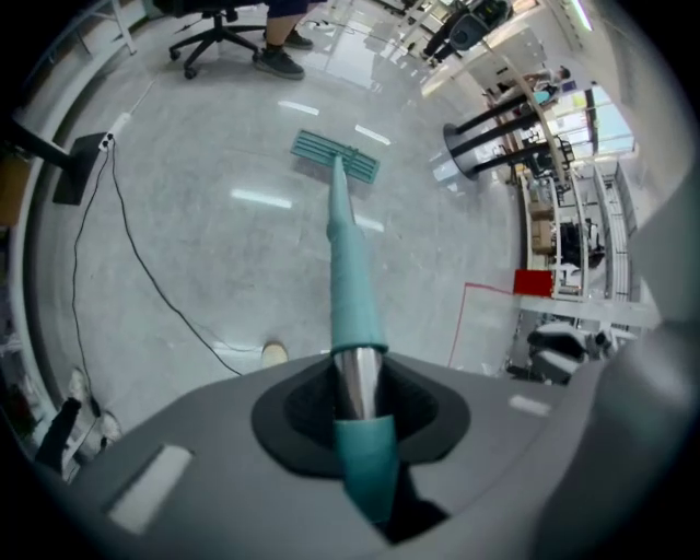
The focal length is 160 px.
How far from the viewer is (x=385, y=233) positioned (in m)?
0.75

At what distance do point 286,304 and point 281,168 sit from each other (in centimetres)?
52.5

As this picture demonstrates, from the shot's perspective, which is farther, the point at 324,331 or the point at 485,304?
the point at 485,304

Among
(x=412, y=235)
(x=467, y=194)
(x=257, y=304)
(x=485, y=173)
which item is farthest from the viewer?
(x=485, y=173)

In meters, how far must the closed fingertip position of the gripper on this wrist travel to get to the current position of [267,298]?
0.55

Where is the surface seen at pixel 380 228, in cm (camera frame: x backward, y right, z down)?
(-73.9, 13.7, -22.2)

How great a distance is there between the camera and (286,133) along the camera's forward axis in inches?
20.90

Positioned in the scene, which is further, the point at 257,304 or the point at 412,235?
the point at 412,235

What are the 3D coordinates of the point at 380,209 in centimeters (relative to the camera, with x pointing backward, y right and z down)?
(-73.4, 13.9, -31.3)

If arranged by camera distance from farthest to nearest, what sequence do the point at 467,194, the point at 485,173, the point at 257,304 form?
the point at 485,173 → the point at 467,194 → the point at 257,304

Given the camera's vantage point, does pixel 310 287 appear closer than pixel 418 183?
Yes

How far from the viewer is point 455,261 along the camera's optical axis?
3.284ft

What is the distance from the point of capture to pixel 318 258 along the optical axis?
2.075 ft

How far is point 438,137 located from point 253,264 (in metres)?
1.46

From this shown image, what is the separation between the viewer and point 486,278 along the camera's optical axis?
4.032ft

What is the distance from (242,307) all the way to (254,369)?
0.842 ft

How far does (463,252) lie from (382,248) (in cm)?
72.3

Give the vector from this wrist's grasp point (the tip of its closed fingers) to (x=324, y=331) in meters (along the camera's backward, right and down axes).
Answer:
(-0.549, -0.116, 0.180)

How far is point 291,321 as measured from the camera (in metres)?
0.60

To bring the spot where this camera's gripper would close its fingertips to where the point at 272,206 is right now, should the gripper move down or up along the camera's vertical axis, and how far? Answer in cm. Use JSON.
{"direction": "up", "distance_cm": 31.0}

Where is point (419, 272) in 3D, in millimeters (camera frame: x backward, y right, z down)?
(-858, 376, -17)

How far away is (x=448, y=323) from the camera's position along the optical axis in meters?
1.01

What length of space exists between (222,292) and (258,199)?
357mm

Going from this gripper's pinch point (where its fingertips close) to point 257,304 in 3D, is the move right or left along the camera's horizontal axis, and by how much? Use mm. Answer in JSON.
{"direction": "left", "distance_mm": 345}

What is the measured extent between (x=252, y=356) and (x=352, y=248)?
660 mm

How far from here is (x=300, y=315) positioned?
0.61m

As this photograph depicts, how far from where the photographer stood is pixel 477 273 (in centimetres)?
114.9
